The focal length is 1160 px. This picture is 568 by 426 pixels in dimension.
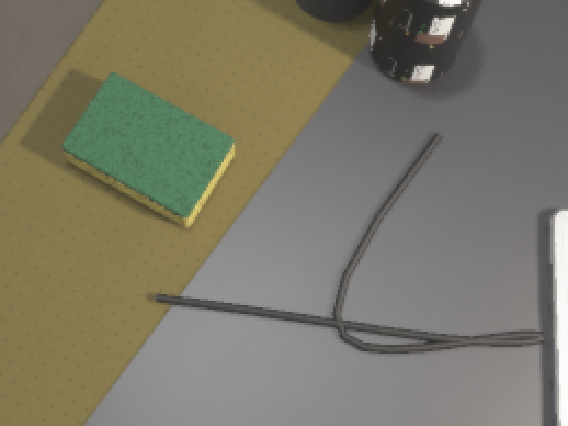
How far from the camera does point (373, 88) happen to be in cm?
77.1

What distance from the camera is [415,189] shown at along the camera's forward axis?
753mm

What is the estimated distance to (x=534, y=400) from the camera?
720 millimetres

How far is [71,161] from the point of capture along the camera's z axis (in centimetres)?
74.4
